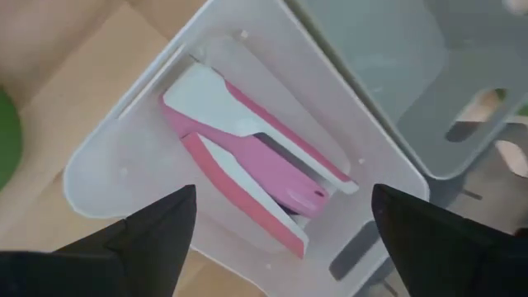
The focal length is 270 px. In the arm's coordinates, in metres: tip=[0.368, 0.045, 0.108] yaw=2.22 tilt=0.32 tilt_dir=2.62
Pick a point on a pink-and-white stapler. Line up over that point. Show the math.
Pink-and-white stapler: at (256, 165)
Spot straight below the gripper: (242, 150)
Gap right in the image ≈ 0.011 m
Gap up in the image ≈ -0.012 m
Image right, in the arm's axes = (cos(yaw), sin(yaw)) = (cos(2.22), sin(2.22)) = (-0.605, 0.797)
Image up, in the arm's axes = (-sin(yaw), cos(yaw)) = (-0.797, -0.605)
Move = gap right × image right + gap up × image up = 0.011 × (-0.605, 0.797) + (-0.012) × (-0.797, -0.605) = (0.003, 0.016) m
Goal = tip + move = (0.368, 0.045) + (0.003, 0.016) = (0.371, 0.061) m
Length of the move = √(0.003² + 0.016²) = 0.016 m
Lined up already (within 0.02 m)? 0.016 < 0.02, so yes
